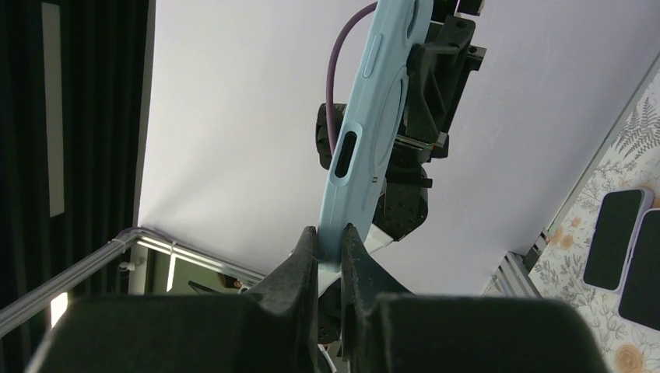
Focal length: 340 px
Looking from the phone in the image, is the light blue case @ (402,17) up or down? up
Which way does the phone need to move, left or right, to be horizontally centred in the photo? left
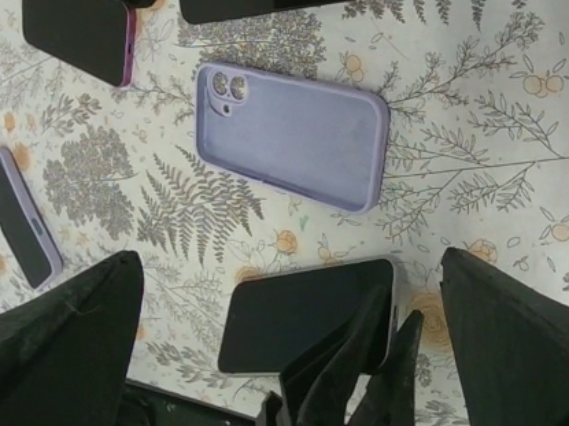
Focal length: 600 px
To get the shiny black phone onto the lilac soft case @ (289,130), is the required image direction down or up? up
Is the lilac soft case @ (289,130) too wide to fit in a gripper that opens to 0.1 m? No.
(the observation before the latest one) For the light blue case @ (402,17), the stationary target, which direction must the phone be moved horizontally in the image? left
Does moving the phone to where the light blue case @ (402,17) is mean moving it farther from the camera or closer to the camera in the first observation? closer
